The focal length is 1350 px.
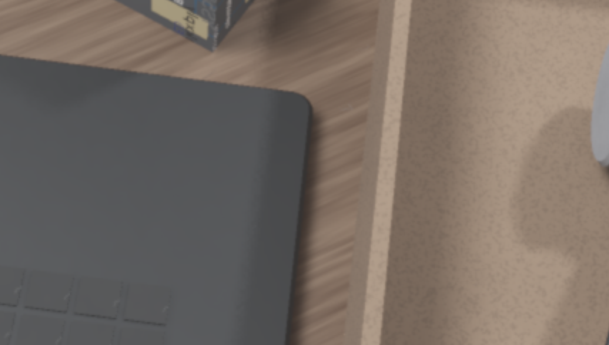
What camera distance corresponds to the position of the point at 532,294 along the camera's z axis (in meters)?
0.54

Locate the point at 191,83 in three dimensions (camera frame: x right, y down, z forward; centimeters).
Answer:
(-4.8, -3.8, 57.1)

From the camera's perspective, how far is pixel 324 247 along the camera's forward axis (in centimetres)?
54.9

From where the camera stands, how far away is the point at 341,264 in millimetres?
546

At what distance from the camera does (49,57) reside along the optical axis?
0.59 metres

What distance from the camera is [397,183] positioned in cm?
56.6

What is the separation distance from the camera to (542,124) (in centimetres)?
58.9

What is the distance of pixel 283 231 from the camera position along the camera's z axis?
1.764ft

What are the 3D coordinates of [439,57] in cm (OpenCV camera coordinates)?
(6.0, -5.1, 60.3)

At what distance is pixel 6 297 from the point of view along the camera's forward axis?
1.670ft

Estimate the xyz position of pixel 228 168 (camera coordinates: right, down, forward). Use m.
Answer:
(-0.031, -0.001, 0.551)

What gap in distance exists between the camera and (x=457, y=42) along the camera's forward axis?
0.61m
